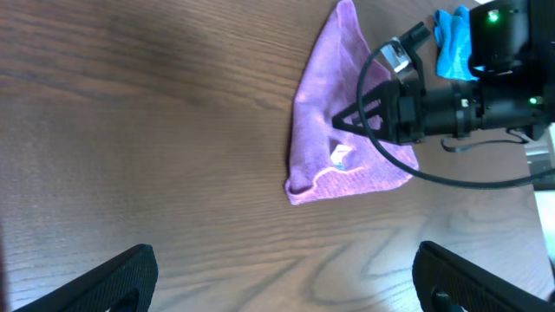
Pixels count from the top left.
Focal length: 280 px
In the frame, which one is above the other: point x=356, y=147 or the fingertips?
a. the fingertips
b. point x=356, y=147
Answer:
b. point x=356, y=147
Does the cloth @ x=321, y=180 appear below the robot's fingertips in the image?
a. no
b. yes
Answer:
a. no
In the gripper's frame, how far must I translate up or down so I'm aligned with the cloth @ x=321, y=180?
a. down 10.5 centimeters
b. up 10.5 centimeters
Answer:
a. down 10.5 centimeters
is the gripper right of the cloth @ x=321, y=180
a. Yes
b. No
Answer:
b. No
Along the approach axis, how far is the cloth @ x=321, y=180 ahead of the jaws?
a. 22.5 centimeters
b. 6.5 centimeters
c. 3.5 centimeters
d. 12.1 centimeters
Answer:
a. 22.5 centimeters
